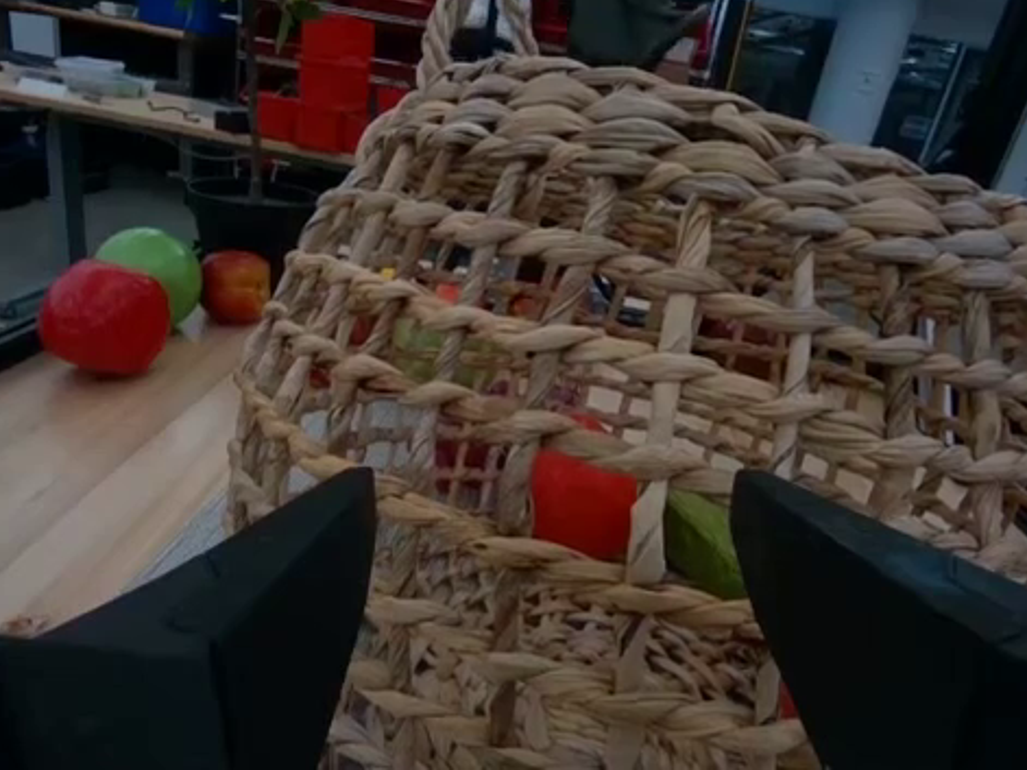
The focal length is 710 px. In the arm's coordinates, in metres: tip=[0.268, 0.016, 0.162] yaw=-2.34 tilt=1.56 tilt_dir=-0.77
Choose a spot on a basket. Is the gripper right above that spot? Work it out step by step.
Basket: at (858, 367)
Going straight down, the gripper lands: below the picture
Error right in the picture: about 0.067 m
Error up in the picture: about 0.052 m
Picture right, in the arm's axes = (cos(yaw), sin(yaw)) = (cos(-2.34), sin(-2.34)) = (-0.696, -0.718)
Picture up, in the arm's axes = (-sin(yaw), cos(yaw)) = (0.718, -0.696)
Move = error right * picture right + error up * picture up = 0.067 * (-0.696, -0.718) + 0.052 * (0.718, -0.696) = (-0.009, -0.084) m
New position = tip + move = (0.268, 0.016) + (-0.009, -0.084) = (0.259, -0.068) m
Length of the move = sqrt((-0.009)^2 + (-0.084)^2) = 0.084 m
Lined up (within 0.02 m)? 0.084 >= 0.02, so no
